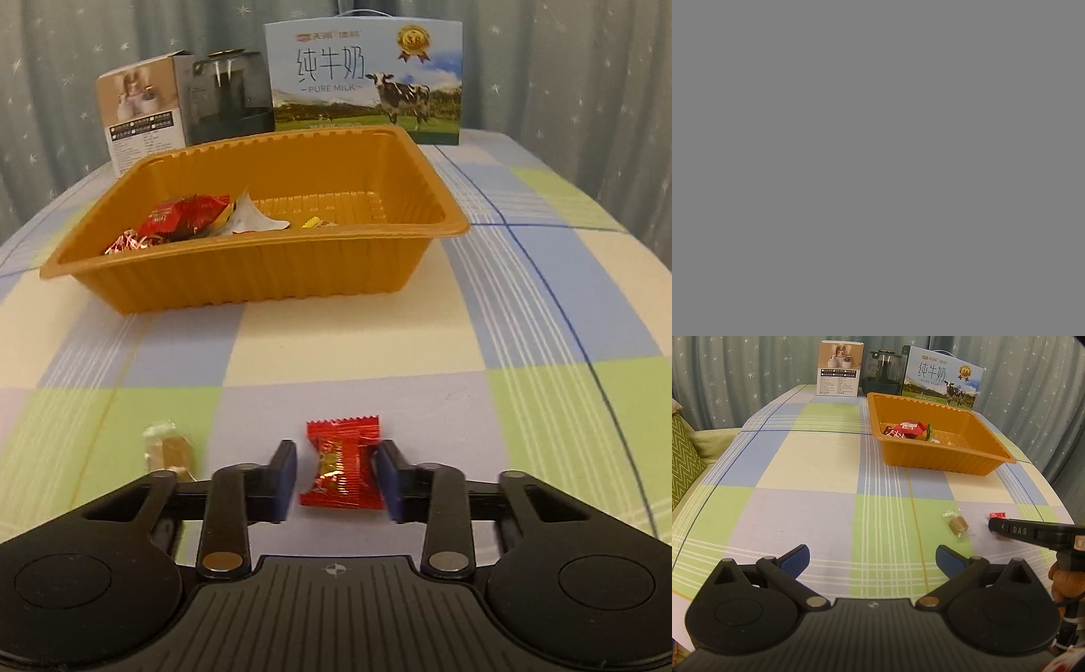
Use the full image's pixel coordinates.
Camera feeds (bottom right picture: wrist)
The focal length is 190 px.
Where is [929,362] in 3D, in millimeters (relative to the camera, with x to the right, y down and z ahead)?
(180, -435, 481)

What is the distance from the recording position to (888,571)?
0.187 meters

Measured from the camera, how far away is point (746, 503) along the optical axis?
0.715 ft

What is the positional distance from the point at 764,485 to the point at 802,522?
95 millimetres

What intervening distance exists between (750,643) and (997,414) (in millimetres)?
1125

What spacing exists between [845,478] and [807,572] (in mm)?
149

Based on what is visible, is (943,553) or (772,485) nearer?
(943,553)

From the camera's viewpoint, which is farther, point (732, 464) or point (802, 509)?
point (732, 464)

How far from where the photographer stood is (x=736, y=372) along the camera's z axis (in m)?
0.601

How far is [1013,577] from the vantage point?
0.069 meters

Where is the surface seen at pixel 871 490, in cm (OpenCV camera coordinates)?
(-0.3, -1.3, 26.8)

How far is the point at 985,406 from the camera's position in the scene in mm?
769

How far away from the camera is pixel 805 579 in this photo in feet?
0.549

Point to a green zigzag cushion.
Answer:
[685, 457]

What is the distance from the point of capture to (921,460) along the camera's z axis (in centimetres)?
30.0

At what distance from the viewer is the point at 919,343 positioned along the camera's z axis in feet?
1.765

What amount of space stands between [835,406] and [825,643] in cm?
53.4

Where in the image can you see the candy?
(997, 515)

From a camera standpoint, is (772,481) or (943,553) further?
(772,481)
